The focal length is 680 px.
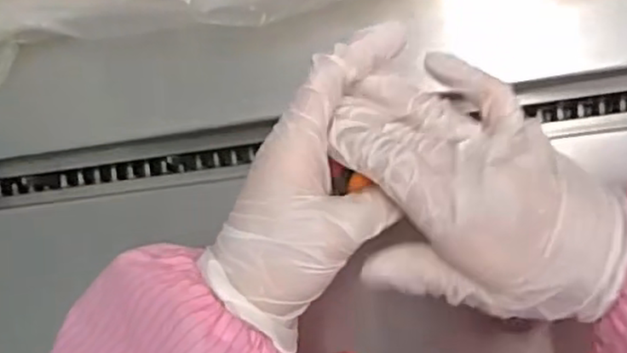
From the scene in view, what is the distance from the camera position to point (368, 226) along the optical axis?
284 millimetres

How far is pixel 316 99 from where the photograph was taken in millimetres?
286

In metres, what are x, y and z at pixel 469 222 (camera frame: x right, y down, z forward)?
(0.061, 0.018, 0.259)

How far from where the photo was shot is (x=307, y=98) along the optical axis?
0.941ft

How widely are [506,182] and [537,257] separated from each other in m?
0.033

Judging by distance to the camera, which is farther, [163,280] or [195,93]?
[195,93]

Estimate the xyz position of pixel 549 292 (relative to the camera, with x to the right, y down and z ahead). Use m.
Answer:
(0.097, 0.047, 0.267)

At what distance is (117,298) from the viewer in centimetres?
29.9

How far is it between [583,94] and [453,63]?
0.151 meters

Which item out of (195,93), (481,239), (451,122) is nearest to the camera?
(481,239)

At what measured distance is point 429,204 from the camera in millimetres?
263

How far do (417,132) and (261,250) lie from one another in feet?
0.276

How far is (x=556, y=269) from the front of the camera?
264 millimetres

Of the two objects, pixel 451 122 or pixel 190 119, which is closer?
pixel 451 122

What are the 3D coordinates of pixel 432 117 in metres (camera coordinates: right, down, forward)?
(0.052, -0.025, 0.291)

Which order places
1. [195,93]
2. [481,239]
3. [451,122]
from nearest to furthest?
[481,239]
[451,122]
[195,93]

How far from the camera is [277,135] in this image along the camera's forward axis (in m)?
0.284

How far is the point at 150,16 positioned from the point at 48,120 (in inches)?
4.48

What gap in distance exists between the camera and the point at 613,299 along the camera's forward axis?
264mm

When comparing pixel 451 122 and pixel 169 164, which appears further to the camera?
pixel 169 164

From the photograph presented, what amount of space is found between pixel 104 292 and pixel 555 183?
0.202 m

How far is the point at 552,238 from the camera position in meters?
0.264
